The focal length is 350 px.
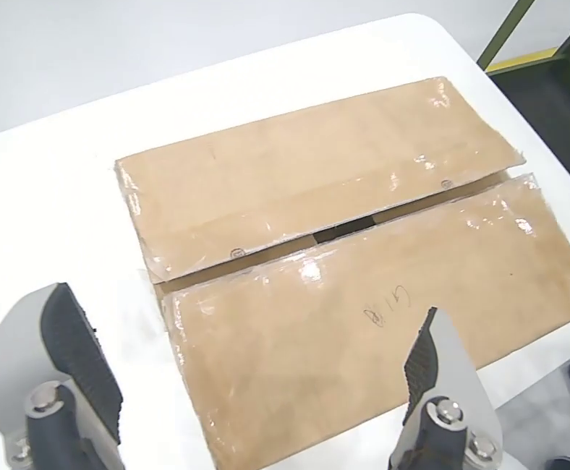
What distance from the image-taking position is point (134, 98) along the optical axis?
0.50 m

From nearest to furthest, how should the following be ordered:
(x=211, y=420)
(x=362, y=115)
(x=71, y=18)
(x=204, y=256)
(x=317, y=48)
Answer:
(x=211, y=420)
(x=204, y=256)
(x=362, y=115)
(x=317, y=48)
(x=71, y=18)

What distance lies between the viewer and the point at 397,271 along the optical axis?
0.25 m

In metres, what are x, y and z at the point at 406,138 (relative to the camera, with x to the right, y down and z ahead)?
(0.101, -0.079, 0.312)

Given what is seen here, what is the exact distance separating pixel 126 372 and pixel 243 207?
228 millimetres

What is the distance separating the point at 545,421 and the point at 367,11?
6.030 feet

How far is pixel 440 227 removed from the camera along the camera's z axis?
0.28 metres

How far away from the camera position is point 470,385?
0.09m

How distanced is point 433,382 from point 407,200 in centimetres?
20.1

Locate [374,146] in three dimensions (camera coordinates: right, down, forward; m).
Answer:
(0.072, -0.071, 0.303)

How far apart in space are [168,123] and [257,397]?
41.2 centimetres

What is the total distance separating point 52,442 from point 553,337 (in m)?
0.54

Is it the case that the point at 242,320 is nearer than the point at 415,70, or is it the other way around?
the point at 242,320

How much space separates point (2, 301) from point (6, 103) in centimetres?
125.7

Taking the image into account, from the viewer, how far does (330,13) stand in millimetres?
1753

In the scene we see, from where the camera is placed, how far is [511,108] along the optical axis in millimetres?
609

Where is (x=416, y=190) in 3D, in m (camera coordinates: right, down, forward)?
(0.101, -0.033, 0.284)

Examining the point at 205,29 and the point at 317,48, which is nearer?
the point at 317,48

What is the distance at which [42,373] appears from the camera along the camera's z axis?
0.229ft

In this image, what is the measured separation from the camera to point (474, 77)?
0.63m

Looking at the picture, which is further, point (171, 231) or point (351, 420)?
point (171, 231)

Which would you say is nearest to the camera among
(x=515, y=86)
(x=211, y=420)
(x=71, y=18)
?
(x=211, y=420)

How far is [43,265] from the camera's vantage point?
37.6cm
